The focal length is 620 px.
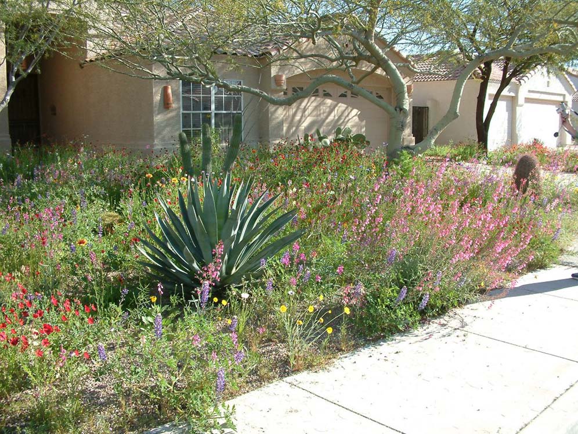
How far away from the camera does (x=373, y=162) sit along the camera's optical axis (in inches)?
424

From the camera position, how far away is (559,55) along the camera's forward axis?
57.0ft

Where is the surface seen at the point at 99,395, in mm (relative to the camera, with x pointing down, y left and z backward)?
(1163, 1237, -4027)

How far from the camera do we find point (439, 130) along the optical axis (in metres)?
11.9

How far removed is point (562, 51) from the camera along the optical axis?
11281 mm

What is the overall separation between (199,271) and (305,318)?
3.27ft

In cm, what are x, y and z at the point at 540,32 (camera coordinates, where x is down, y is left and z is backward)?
(-346, -473, -1159)

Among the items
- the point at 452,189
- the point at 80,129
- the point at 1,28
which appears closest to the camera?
the point at 452,189

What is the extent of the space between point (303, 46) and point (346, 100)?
3010 mm

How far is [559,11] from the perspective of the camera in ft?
35.1

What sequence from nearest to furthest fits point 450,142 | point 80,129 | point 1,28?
point 1,28
point 80,129
point 450,142

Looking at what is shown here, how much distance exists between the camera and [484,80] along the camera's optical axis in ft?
74.0

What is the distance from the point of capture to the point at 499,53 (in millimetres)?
11641

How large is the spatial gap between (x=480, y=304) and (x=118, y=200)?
5.41 m

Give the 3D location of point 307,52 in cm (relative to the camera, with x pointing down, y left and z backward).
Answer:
(-494, -57, -1858)

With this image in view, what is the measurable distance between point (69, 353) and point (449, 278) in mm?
3415

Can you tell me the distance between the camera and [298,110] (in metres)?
19.2

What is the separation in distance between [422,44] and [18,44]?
815 cm

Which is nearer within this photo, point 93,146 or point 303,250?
point 303,250

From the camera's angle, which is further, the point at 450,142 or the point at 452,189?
the point at 450,142

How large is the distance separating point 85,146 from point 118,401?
11344mm

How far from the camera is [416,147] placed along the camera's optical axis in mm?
11570

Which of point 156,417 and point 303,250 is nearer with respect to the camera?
point 156,417
